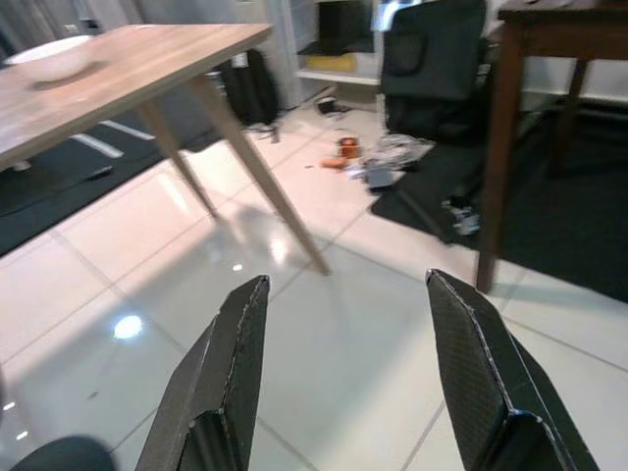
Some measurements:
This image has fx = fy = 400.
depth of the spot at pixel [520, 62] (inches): 25.6
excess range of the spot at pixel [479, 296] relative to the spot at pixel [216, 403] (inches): 1.0
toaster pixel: Toaster not found.
